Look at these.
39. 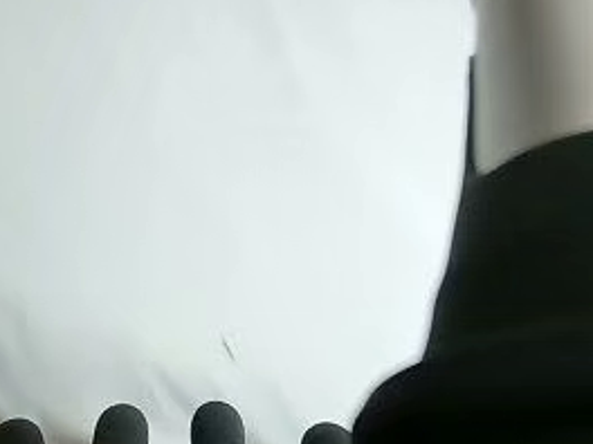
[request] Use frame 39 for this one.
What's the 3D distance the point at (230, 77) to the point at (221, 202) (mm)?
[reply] 94 mm.
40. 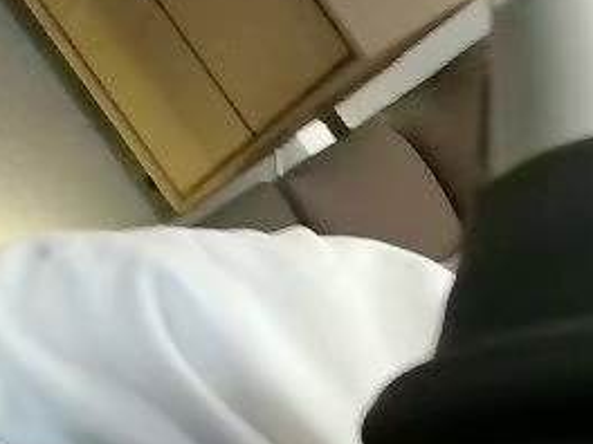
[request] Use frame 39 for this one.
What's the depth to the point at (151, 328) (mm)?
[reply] 300 mm.
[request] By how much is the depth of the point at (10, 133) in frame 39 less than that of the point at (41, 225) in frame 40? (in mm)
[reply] 362 mm.
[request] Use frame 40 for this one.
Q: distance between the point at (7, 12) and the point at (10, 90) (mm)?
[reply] 107 mm.
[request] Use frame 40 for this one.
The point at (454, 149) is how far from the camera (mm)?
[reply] 830 mm.
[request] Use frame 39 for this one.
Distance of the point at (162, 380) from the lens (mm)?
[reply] 292 mm.
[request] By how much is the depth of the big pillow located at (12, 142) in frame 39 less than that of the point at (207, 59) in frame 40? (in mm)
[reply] 372 mm.
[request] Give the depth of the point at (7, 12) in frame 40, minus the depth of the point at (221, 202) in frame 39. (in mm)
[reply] 403 mm.
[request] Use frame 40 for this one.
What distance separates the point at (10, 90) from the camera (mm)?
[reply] 711 mm.
